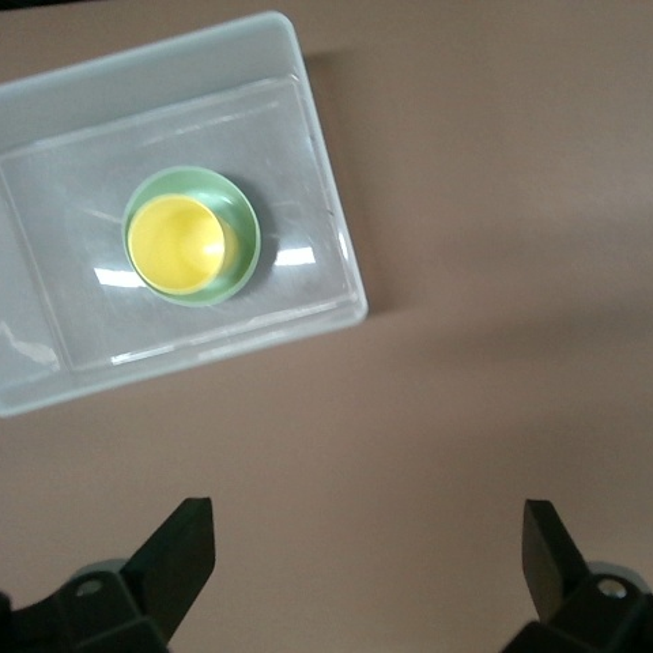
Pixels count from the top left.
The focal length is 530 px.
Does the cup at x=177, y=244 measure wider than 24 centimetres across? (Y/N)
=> N
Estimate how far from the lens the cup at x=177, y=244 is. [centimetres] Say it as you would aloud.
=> forty-four centimetres
